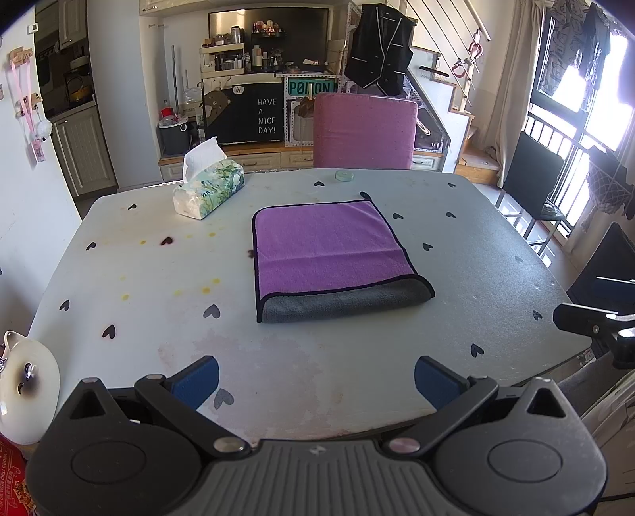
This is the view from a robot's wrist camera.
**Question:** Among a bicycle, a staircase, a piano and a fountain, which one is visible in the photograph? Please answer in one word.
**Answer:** Staircase

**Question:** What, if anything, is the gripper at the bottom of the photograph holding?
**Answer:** The gripper is not holding anything.

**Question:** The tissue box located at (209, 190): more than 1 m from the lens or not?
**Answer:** No.

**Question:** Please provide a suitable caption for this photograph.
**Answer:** A robot's gripper faces a pale table in a home interior.

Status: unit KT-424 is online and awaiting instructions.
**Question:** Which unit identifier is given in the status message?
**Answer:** The unit identifier given is KT-424.

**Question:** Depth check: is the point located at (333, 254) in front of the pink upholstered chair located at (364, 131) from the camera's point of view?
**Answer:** Yes.

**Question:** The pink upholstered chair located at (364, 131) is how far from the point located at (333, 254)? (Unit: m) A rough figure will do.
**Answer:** 1.7

